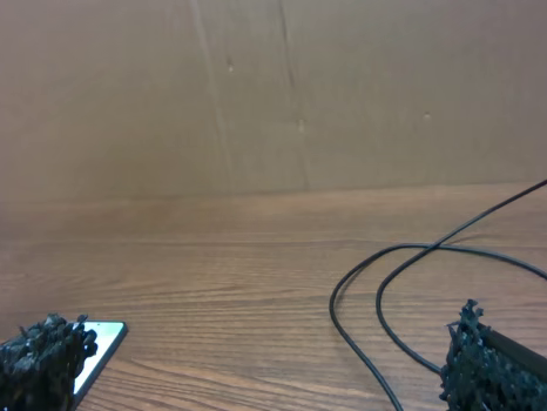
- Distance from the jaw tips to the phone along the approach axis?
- roughly 25.1 cm
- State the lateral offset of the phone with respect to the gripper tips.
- left by 17.7 cm
